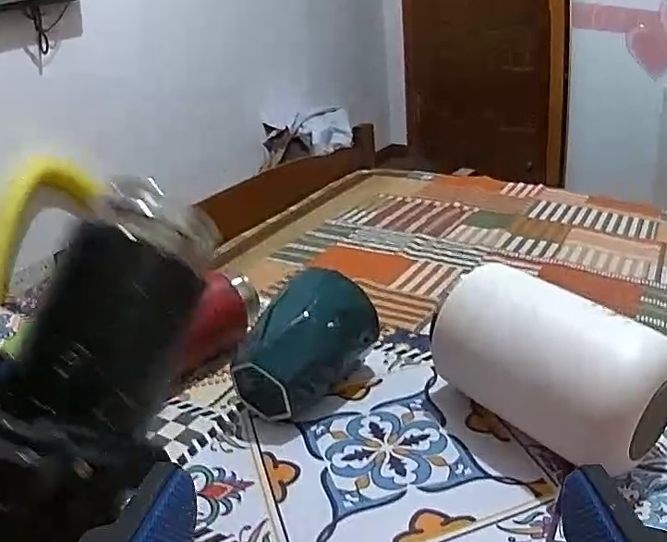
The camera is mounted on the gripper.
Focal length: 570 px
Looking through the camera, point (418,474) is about 0.295 meters away.
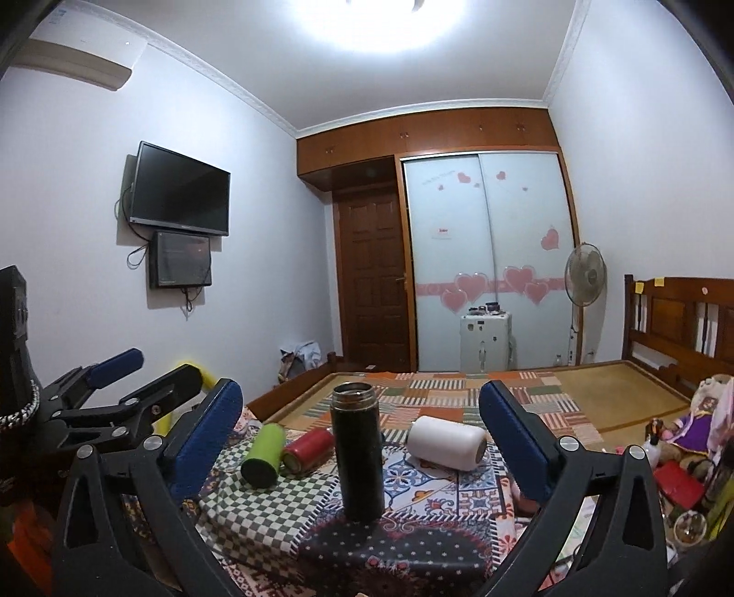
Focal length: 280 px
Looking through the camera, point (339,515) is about 0.338 meters away.
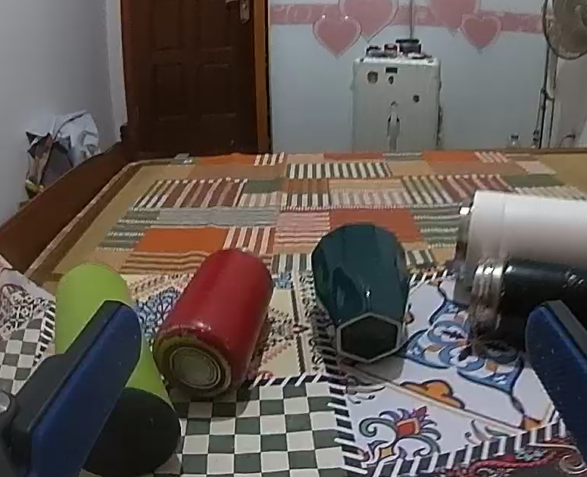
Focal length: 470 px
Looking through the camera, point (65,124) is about 1.814 meters away.
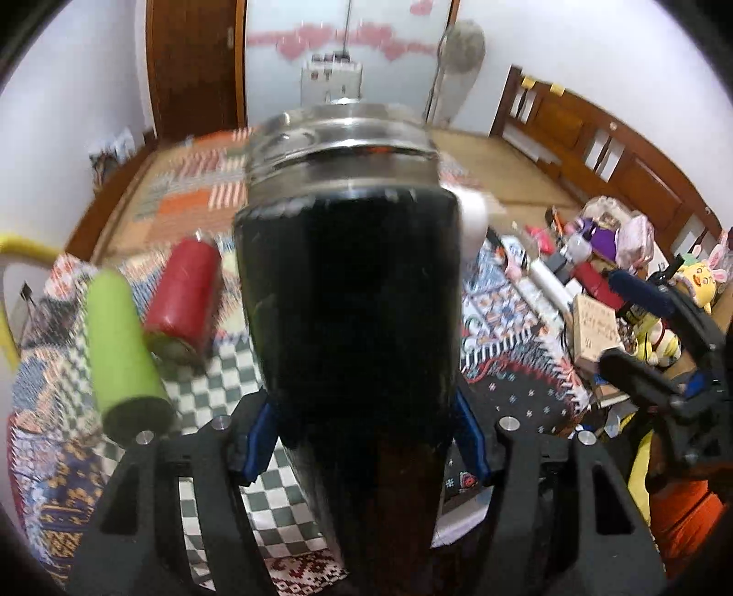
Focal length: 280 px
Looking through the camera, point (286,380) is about 0.073 meters away.
